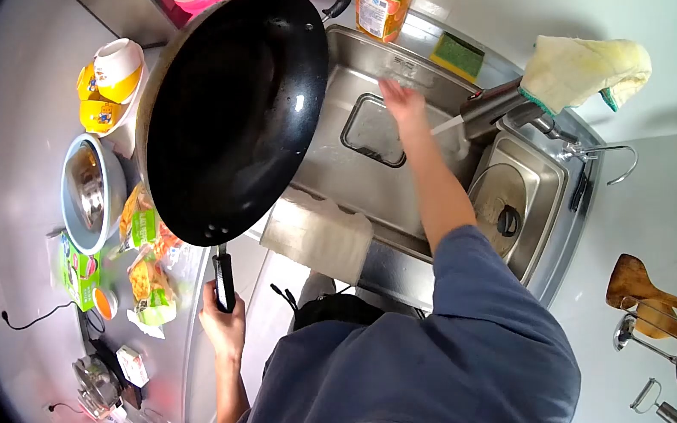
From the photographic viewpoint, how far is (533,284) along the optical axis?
1.746 ft

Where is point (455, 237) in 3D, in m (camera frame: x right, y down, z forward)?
(0.158, 0.038, 0.333)

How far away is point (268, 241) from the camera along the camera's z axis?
0.551m

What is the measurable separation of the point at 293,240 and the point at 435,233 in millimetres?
292

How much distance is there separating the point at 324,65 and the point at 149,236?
0.492 m

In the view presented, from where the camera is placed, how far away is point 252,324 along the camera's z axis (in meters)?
1.546

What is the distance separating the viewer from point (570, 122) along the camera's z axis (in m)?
0.468

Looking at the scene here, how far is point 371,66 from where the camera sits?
63.2cm

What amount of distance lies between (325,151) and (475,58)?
455 millimetres

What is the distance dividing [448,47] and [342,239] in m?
0.480

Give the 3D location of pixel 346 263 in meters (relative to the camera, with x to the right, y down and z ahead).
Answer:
(0.015, 0.108, 0.543)

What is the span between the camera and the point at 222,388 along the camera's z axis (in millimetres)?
323

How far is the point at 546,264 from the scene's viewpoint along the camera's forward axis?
52.3cm

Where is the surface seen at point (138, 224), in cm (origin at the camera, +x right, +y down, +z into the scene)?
(-43.0, 3.6, 44.5)

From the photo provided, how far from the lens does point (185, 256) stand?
570 millimetres

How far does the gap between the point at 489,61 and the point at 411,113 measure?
25.7 centimetres

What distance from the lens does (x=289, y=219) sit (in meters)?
0.542

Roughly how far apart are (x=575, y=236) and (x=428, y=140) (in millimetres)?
519
